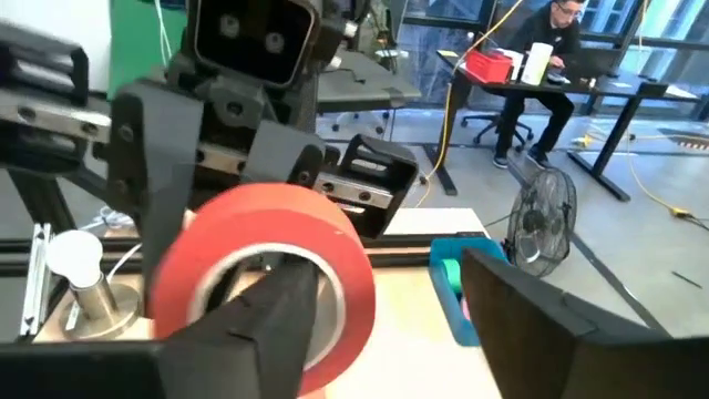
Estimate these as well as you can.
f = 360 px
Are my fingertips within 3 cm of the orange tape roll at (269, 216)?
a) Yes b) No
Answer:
b) No
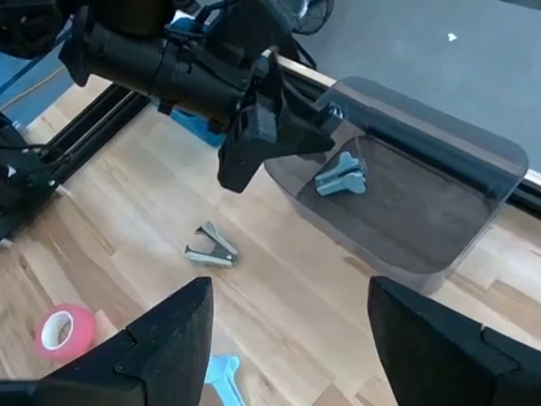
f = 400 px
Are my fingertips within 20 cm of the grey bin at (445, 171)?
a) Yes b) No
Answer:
b) No
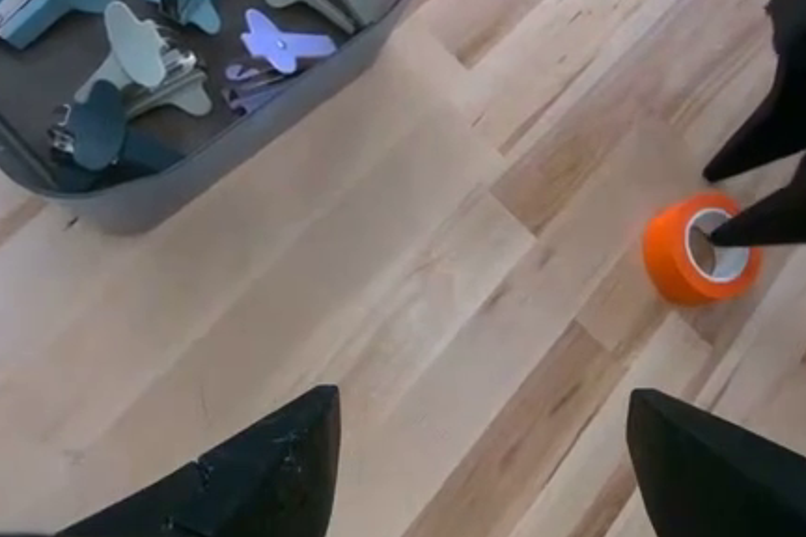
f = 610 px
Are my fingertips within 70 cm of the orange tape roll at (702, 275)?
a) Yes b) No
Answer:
a) Yes
